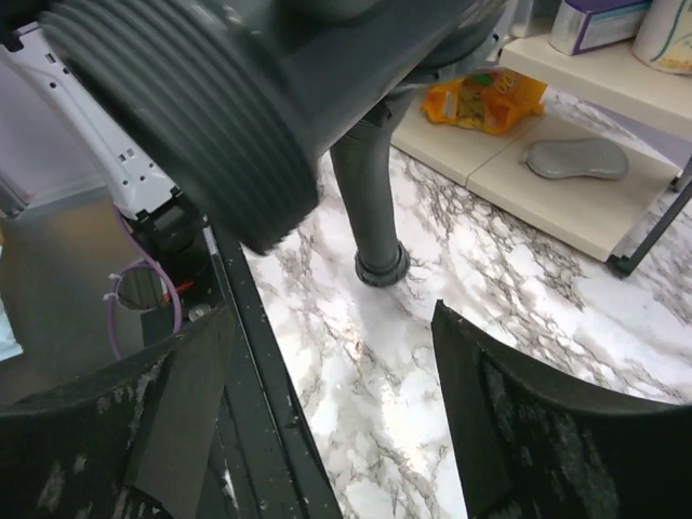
Along the optical axis, what's the offset from pixel column 202, row 414 to pixel column 245, row 253 in inches?
Answer: Approximately 20 inches
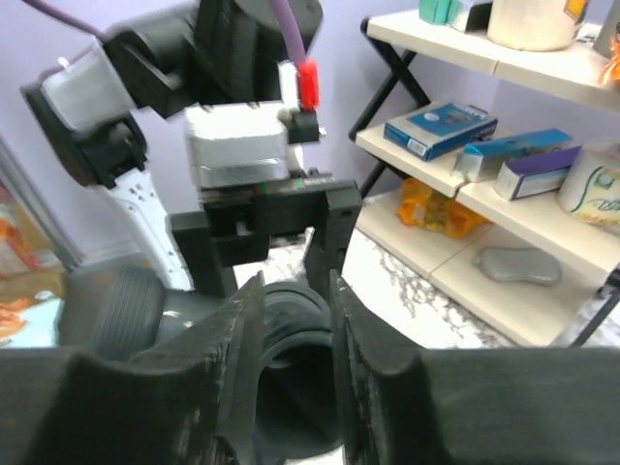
Along the optical axis, what's the offset from pixel column 237, row 77 to pixel column 558, row 55 in inches?
Answer: Approximately 10 inches
